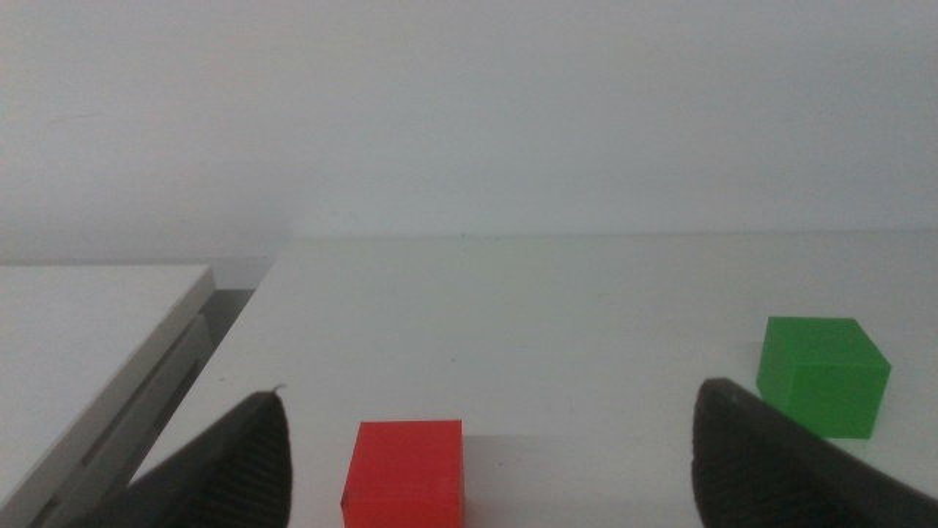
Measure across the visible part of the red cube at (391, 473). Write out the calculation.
True size ≈ 4.7 cm
Opposite edges: (348, 473), (462, 473)
Apparent size = 462 - 348 = 114 px
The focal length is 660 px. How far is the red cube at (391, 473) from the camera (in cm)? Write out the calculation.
Depth = focal length * true size / apparent size = 660 * 4.7 / 114 = 27.2 cm
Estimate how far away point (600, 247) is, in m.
0.63
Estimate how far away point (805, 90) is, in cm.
58.6
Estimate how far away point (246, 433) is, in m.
0.10
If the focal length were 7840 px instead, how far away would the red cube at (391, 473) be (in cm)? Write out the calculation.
Depth = focal length * true size / apparent size = 7840 * 4.7 / 114 = 323.2 cm
